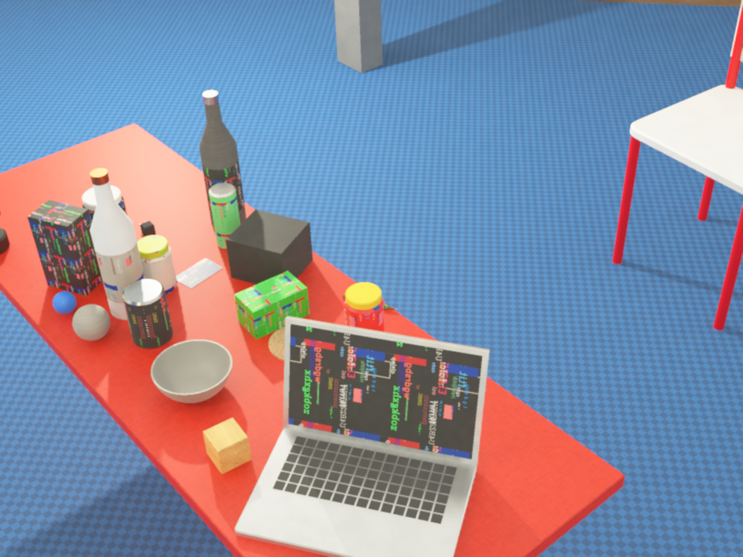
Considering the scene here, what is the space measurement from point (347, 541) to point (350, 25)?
2.876 metres

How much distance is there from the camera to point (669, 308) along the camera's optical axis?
273.7 centimetres

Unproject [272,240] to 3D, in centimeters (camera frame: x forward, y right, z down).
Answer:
(185.7, -18.9, -7.2)

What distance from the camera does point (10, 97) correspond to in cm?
391.9

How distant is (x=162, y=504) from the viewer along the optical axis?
2.237 m

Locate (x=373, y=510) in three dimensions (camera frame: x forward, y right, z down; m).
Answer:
(1.439, 0.003, 0.346)

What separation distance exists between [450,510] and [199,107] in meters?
2.693

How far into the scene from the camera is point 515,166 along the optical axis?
336.9 centimetres

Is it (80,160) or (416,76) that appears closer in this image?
(80,160)

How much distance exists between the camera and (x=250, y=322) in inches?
69.45

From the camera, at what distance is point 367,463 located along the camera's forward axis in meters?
1.511

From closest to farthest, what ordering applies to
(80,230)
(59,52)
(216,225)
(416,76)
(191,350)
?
(191,350) < (80,230) < (216,225) < (416,76) < (59,52)

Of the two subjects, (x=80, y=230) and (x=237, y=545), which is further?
(x=80, y=230)

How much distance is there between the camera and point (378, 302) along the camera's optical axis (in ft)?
5.448

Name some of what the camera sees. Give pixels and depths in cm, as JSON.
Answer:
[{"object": "box", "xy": [272, 304], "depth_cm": 175.1}]

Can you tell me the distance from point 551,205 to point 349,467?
6.091 feet

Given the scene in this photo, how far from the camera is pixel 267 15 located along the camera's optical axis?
4500 millimetres

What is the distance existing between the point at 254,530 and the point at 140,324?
48.1cm
